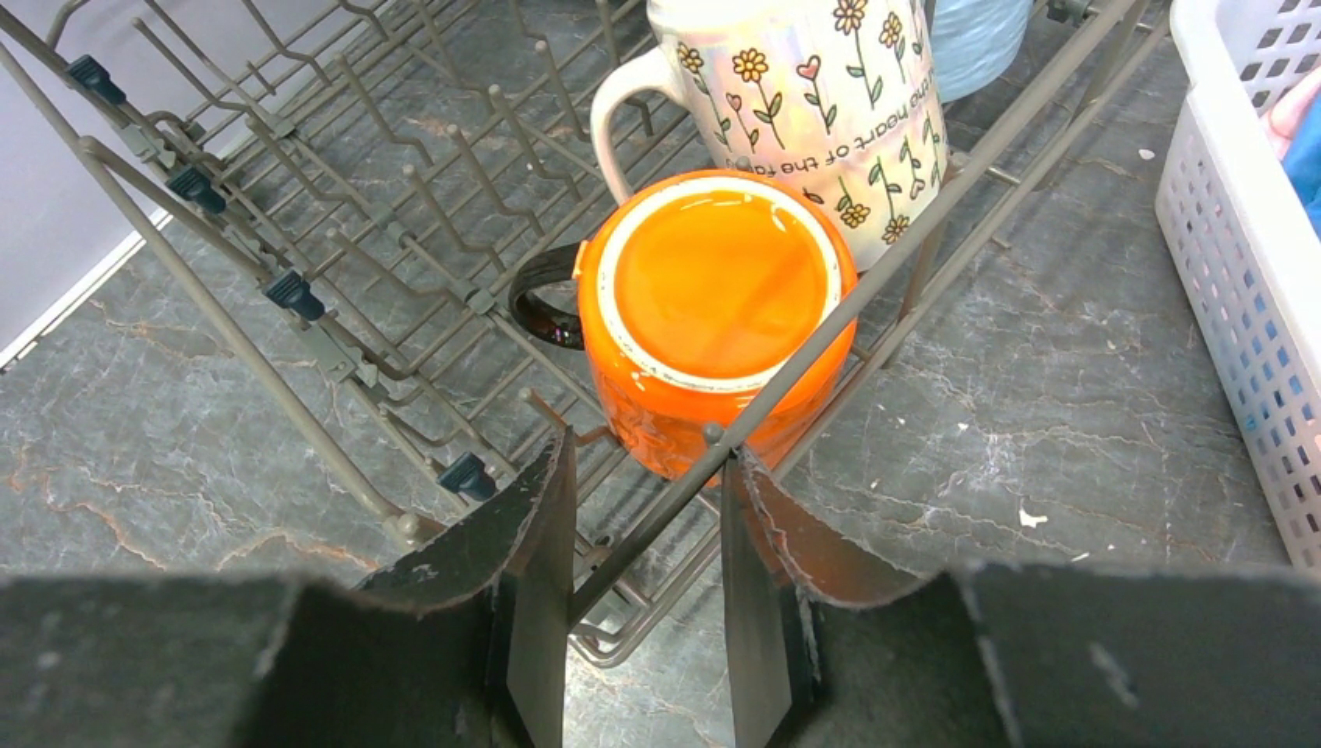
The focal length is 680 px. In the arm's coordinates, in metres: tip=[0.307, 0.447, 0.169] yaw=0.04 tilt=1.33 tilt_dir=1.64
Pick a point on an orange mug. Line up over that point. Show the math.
Orange mug: pixel (712, 271)
Where the gripper would land: (704, 568)
Error right in the picture ~ 0.015 m
Error up in the picture ~ 0.066 m
Picture right, in the arm's axes = (cos(yaw), sin(yaw)) = (cos(0.04), sin(0.04)) = (0.999, 0.040)
Picture up, in the arm's axes = (-sin(yaw), cos(yaw)) = (-0.040, 0.999)
Move = error right * picture right + error up * picture up = 0.015 * (0.999, 0.040) + 0.066 * (-0.040, 0.999) = (0.012, 0.067) m
Target = tip + move = (0.307, 0.447) + (0.012, 0.067) = (0.319, 0.514) m
Length of the move = sqrt(0.012**2 + 0.067**2) = 0.068 m
Lined up before the move (within 0.02 m)? 0.068 >= 0.02, so no
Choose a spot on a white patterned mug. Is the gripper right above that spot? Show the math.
White patterned mug: pixel (799, 77)
Where the gripper would land: (704, 568)
Error right in the picture ~ 0.045 m
Error up in the picture ~ 0.128 m
Picture right, in the arm's axes = (cos(yaw), sin(yaw)) = (cos(0.04), sin(0.04)) = (0.999, 0.040)
Picture up, in the arm's axes = (-sin(yaw), cos(yaw)) = (-0.040, 0.999)
Move = error right * picture right + error up * picture up = 0.045 * (0.999, 0.040) + 0.128 * (-0.040, 0.999) = (0.040, 0.130) m
Target = tip + move = (0.307, 0.447) + (0.040, 0.130) = (0.347, 0.577) m
Length of the move = sqrt(0.040**2 + 0.130**2) = 0.136 m
Lined up (within 0.02 m)? 0.136 >= 0.02, so no
